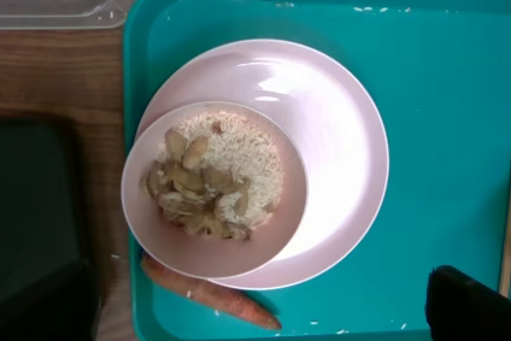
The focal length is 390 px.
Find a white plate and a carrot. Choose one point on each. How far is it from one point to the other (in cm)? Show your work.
White plate: at (269, 75), depth ≈ 28.6 cm
Carrot: at (221, 298), depth ≈ 29.6 cm
Offset in the image plane ≈ 17.1 cm
Depth offset = 29.6 - 28.6 = 1.0 cm
Distance = sqrt(offset in the image plane^2 + depth offset^2) = sqrt(17.1^2 + 1.0^2) = 17.1 cm
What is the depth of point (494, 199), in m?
0.329
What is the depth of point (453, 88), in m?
0.308
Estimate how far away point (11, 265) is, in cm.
29.2
